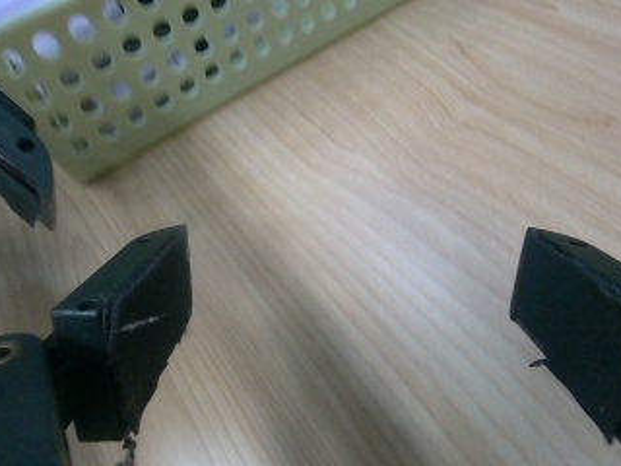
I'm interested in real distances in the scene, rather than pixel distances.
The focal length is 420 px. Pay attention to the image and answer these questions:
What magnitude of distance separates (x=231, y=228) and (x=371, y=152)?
75mm

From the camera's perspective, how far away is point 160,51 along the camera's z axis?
193 mm

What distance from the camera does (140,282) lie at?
6.7 centimetres

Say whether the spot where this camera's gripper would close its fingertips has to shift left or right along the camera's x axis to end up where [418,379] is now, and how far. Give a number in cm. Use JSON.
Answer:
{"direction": "right", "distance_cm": 2.8}

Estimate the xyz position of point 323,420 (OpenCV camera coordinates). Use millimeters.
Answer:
(4, 62, 139)

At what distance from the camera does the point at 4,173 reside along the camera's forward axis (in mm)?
97

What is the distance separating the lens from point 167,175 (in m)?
0.213

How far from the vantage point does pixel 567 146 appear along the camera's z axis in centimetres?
18.5

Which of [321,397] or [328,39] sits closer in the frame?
[321,397]

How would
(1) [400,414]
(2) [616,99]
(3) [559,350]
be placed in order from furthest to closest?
1. (2) [616,99]
2. (1) [400,414]
3. (3) [559,350]

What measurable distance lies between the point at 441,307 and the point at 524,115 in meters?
0.108

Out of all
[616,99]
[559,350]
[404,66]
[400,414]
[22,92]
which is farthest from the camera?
[404,66]

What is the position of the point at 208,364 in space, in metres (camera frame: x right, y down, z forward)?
(-0.038, 0.048, 0.156)

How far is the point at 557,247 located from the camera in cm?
8.3

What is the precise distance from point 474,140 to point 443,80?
4.6 cm

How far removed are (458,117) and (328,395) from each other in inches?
5.63

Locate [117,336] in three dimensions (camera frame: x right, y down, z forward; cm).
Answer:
(-2.8, 1.5, 6.0)

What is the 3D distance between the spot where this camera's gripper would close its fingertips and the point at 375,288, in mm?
54

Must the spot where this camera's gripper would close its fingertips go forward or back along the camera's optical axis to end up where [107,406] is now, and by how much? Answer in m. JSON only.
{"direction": "back", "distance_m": 0.051}

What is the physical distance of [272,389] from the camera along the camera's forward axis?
0.147 meters

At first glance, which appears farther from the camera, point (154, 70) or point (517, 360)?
point (154, 70)

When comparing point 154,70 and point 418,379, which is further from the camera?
point 154,70

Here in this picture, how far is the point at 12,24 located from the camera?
0.154m

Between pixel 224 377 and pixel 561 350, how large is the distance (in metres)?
0.111

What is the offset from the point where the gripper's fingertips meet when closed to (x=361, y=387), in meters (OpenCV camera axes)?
(0.009, 0.046, 0.031)

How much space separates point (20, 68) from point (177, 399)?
0.142 metres

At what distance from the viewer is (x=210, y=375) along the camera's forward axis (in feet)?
0.503
